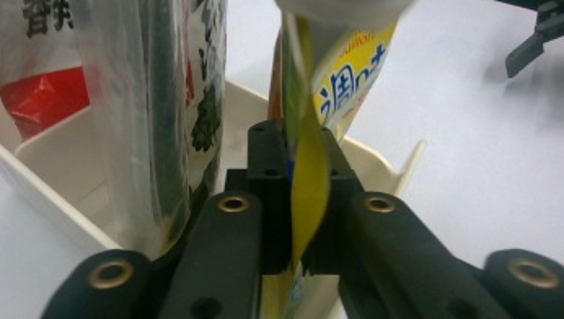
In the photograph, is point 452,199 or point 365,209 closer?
point 365,209

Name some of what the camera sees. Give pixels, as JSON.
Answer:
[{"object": "yellow pouch", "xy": [308, 173]}, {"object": "clear bag", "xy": [139, 93]}]

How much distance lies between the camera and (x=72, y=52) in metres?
0.208

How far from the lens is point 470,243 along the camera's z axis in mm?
233

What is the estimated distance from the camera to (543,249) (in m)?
0.237

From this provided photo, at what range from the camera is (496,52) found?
435 millimetres

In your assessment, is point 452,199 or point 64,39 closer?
point 64,39

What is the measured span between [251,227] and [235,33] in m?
0.375

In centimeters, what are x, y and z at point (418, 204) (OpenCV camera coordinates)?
(9.5, 3.2, 25.2)

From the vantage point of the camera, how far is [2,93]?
0.617 feet

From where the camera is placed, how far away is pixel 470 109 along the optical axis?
13.50 inches

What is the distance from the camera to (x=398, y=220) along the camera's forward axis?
0.073 metres

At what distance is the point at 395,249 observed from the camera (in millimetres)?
64

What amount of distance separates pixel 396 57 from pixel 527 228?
0.225 meters

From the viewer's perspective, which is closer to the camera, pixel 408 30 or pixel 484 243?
pixel 484 243

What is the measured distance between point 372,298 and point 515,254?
27mm

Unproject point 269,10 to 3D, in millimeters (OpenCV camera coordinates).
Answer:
(-16, -193, 458)
